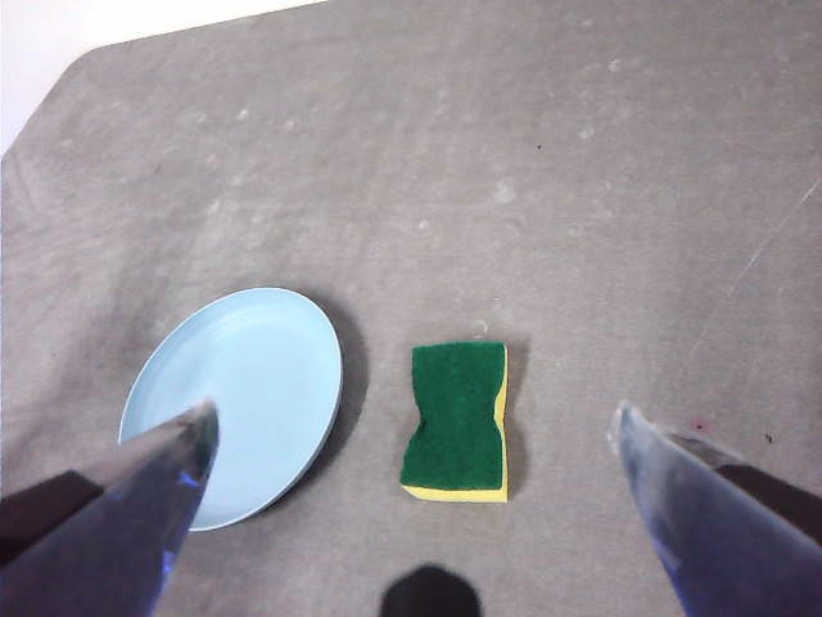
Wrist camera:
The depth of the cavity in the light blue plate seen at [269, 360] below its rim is 0.017 metres.
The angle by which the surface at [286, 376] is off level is 1°.
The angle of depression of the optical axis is 54°.
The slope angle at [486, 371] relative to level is 14°.
